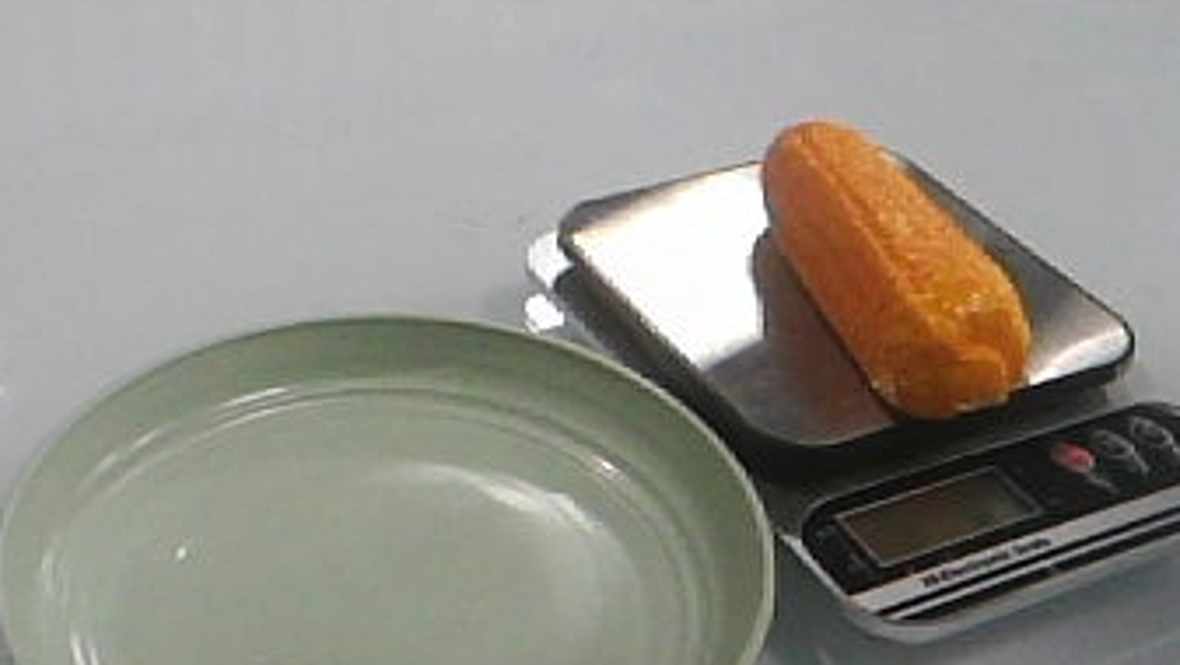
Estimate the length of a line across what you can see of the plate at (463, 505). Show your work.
Physical size ≈ 19.4 cm
Edges: (2, 538), (770, 591)
Size in the image = √((770 - 2)² + (591 - 538)²) = 770 px
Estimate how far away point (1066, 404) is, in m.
0.51
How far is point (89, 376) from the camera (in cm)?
53.7
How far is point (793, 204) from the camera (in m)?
0.52
